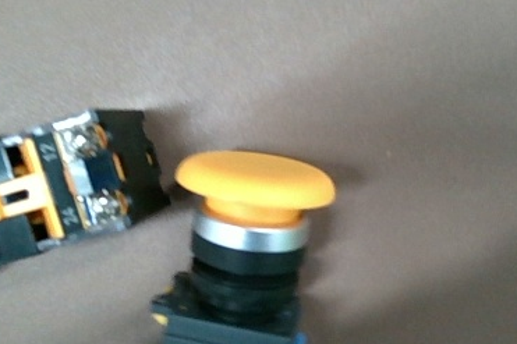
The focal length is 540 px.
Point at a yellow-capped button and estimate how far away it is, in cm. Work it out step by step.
Position in the image: (248, 188)
Opposite edges: (187, 188), (333, 188)
Apparent size = 333 - 187 = 146 px
Physical size ≈ 3.3 cm
Depth = focal length × physical size / apparent size = 540 × 3.3 / 146 = 12.2 cm
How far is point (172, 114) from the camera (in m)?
0.15
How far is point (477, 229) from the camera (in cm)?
14.8
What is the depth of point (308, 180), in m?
0.12
